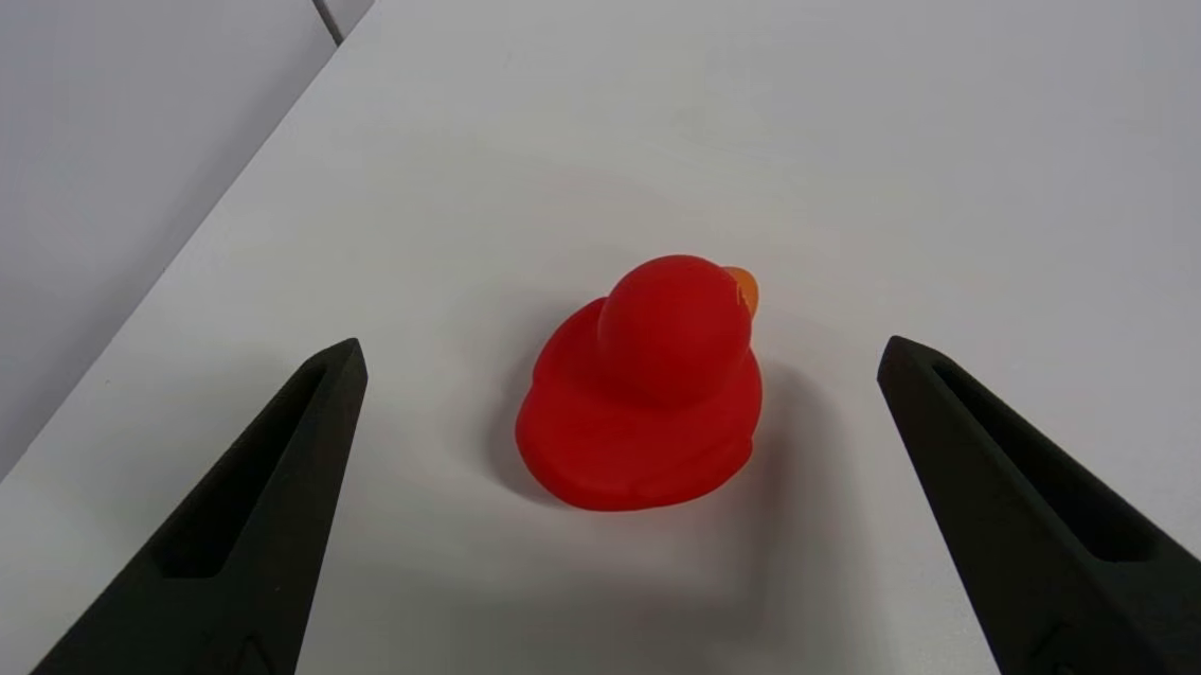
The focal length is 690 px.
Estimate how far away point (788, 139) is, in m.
0.173
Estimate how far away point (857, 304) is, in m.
0.153
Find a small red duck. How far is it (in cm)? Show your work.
Position in the image: (642, 404)
Edge pixels: (631, 271), (643, 507)
Span in the image = sqrt((643 - 631)^2 + (507 - 271)^2) = 236 px
True span ≈ 4.4 cm
Depth = focal length * true span / span in the image = 690 * 4.4 / 236 = 12.9 cm
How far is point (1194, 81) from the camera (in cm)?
16.2
